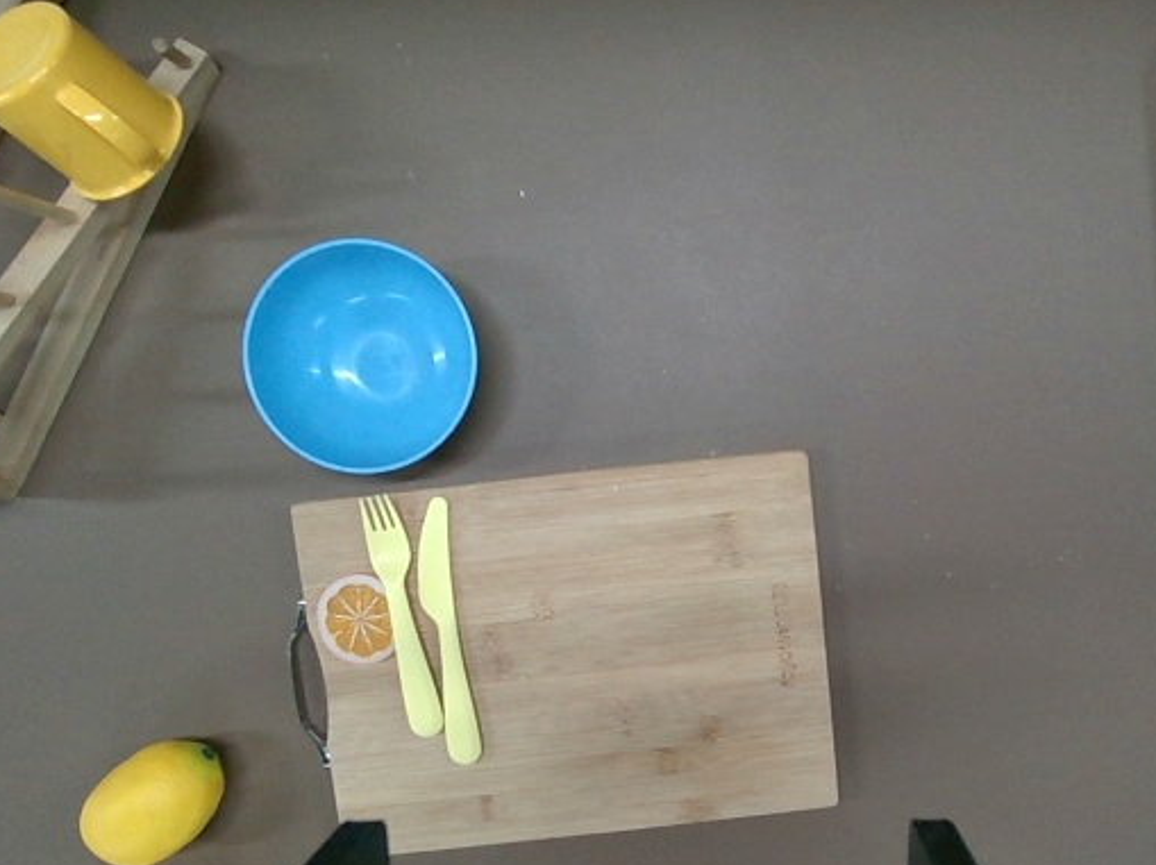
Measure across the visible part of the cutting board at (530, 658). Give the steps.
Physical span ≈ 32.1 cm
Edge pixels: (325, 680), (824, 628)
Span in the image = √((824 − 325)² + (680 − 628)²) = 502 px
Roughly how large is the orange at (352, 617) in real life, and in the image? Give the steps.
Physical span ≈ 5.4 cm
Edge pixels: (347, 578), (358, 661)
Span in the image = √((358 − 347)² + (661 − 578)²) = 84 px
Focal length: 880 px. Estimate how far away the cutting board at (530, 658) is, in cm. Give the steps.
Distance = focal length × physical span / span in the image = 880 × 32.1 / 502 = 56.3 cm
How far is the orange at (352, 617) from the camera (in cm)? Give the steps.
Distance = focal length × physical span / span in the image = 880 × 5.4 / 84 = 56.6 cm
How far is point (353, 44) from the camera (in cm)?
54.0
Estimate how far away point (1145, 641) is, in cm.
59.2
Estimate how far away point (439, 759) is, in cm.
56.8
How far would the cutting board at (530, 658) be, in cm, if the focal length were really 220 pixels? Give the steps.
Distance = focal length × physical span / span in the image = 220 × 32.1 / 502 = 14.1 cm
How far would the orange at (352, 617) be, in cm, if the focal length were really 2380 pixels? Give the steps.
Distance = focal length × physical span / span in the image = 2380 × 5.4 / 84 = 153.0 cm
